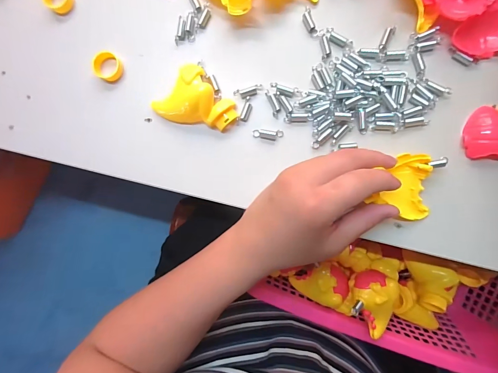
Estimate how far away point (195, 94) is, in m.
0.255
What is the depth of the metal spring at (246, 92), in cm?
27.2
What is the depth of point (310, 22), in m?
0.264
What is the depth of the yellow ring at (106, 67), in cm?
27.7
